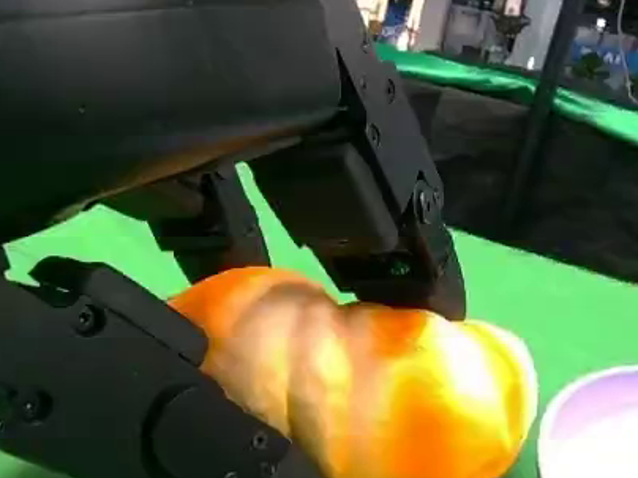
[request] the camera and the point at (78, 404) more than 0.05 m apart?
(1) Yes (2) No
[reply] (1)
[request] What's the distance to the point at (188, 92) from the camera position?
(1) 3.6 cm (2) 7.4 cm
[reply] (2)
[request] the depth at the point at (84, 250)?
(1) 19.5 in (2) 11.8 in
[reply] (2)
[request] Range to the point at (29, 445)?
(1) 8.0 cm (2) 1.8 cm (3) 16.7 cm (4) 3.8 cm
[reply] (1)
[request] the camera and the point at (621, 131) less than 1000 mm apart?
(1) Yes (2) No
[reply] (1)
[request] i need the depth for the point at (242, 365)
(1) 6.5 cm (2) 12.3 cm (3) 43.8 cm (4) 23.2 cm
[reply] (2)
